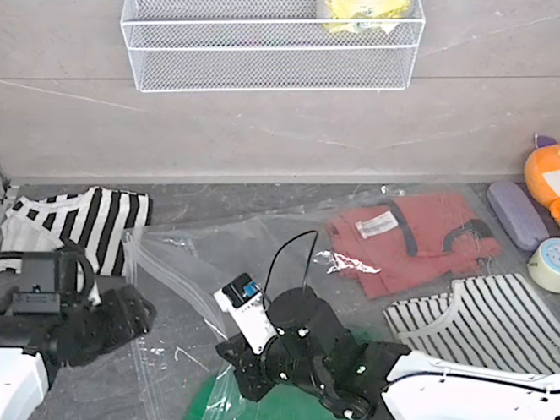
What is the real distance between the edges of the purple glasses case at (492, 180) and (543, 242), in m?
0.154
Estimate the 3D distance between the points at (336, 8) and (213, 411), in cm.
58.0
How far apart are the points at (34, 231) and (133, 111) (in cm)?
28.9
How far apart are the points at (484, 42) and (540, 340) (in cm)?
50.2
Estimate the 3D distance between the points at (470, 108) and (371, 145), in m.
0.195
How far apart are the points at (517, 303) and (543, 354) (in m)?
0.097
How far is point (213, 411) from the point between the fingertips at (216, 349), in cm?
8.4
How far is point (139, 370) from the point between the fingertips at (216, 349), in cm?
19.3
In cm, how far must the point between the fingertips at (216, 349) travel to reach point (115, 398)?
22.0
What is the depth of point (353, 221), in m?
1.129
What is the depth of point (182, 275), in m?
0.890
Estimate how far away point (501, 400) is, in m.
0.525
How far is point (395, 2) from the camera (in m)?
0.855
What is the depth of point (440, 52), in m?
1.053
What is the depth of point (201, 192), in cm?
121.6
